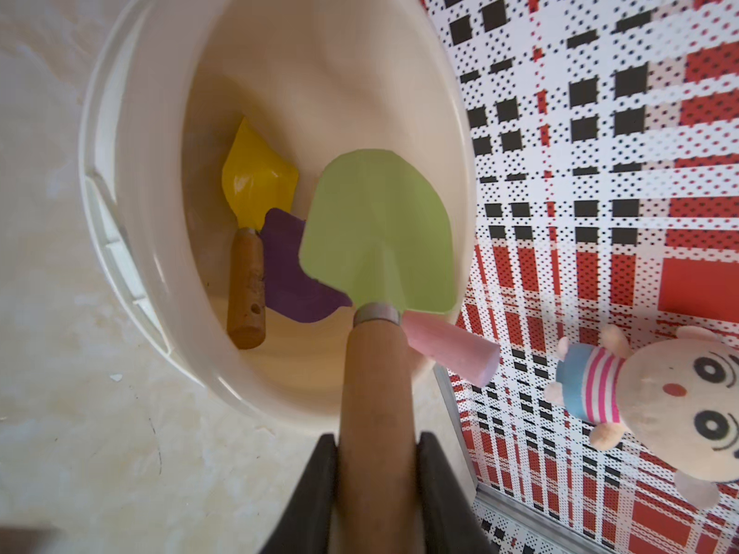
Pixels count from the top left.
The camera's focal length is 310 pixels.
### How far away from the viewer does point 685,29 sit? A rough figure will do.
The depth is 22 cm.

### hey which is further back, point 674,73 or point 711,328
Point 711,328 is further.

### Say how far point 674,73 is from point 711,328. A rough figure will do.
25 cm

### closest to cam between point 304,487 and point 179,260?
Pretty sure it's point 304,487.

### How far is point 604,311 from me, looking through this camera? A rough figure will do.
Around 38 cm.

### From where this photo was taken, how far away is point 554,153? A rough figure will do.
Roughly 32 cm from the viewpoint.

